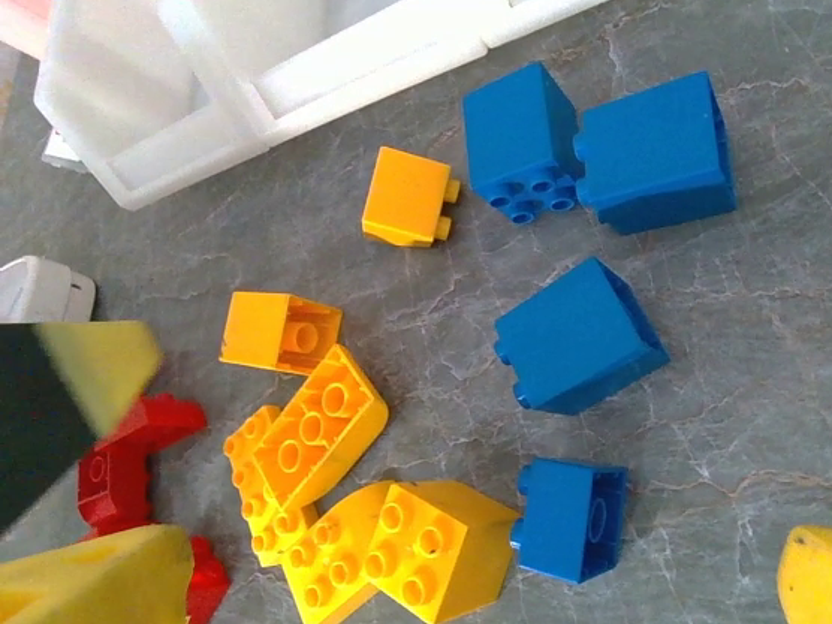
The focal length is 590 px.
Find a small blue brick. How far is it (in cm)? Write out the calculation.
Pixel: (569, 521)
Opposite edges: (562, 580), (575, 462)
Span in the image = √((575 - 562)² + (580 - 462)²) = 119 px
Actual span ≈ 3.2 cm
Distance = focal length · actual span / span in the image = 590 · 3.2 / 119 = 15.9 cm
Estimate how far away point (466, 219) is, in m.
0.240
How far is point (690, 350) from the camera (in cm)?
18.5
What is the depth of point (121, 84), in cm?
33.0
